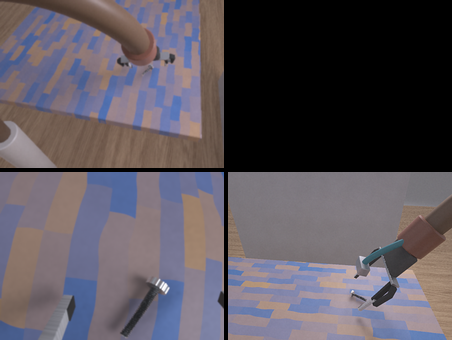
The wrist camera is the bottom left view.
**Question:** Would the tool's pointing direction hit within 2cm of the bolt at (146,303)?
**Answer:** yes

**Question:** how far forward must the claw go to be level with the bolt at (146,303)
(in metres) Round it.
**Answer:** 0.01

